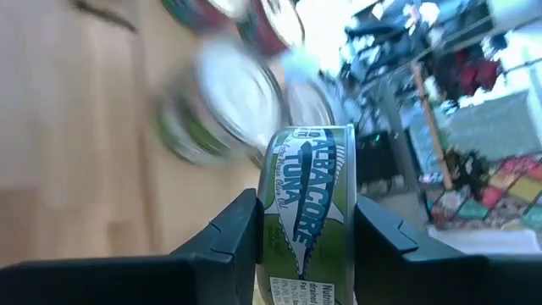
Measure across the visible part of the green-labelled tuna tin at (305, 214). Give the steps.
True size ≈ 2.9 cm
Opposite edges: (260, 214), (352, 214)
Size in the image = 352 - 260 = 92 px
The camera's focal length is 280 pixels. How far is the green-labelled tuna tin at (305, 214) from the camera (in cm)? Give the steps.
Distance from the camera = focal length * true size / size in the image = 280 * 2.9 / 92 = 8.8 cm
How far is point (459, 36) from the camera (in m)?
2.897
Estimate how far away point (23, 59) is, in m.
0.275
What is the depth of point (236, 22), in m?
0.307
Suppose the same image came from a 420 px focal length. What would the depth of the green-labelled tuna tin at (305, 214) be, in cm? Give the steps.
Distance from the camera = focal length * true size / size in the image = 420 * 2.9 / 92 = 13.2 cm
